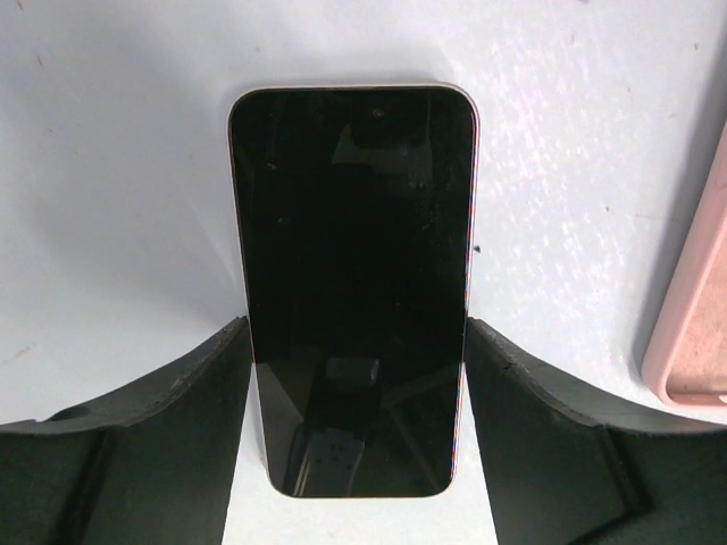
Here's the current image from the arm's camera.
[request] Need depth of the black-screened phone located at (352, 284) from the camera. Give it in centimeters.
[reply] 13.9 cm.
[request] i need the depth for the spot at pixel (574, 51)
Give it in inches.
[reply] 5.0 in.
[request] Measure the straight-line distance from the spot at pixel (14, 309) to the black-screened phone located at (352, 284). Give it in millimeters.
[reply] 113 mm.
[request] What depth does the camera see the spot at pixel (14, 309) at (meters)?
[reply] 0.145 m.
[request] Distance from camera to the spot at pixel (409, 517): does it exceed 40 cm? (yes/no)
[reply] No.
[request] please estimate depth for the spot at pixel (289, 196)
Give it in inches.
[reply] 5.1 in.
